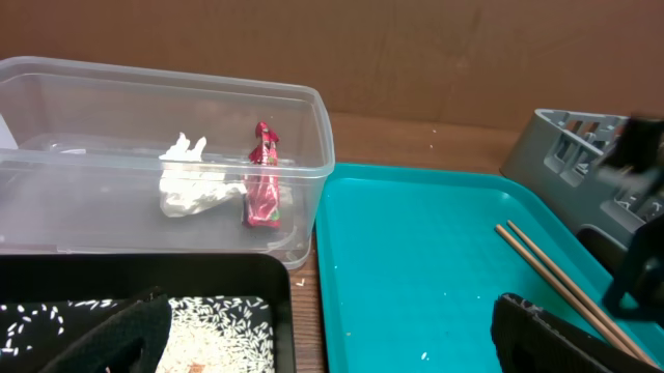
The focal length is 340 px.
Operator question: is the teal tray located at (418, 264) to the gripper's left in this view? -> No
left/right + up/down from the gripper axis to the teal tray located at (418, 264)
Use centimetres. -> 8.5 to the right, 14.3 down
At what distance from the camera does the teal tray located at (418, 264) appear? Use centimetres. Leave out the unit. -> 33.3
